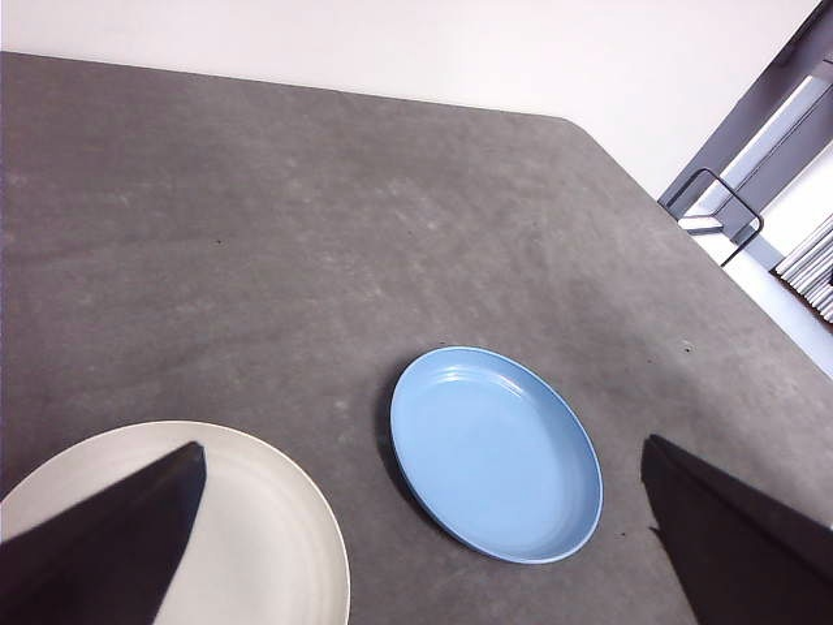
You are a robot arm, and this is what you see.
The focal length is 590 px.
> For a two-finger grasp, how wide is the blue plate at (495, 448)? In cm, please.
Approximately 19.7 centimeters.
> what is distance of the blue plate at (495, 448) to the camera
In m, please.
The depth is 0.516 meters.
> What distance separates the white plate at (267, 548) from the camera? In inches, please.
Approximately 15.1 inches.
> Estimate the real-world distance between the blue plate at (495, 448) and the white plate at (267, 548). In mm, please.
They're about 213 millimeters apart.
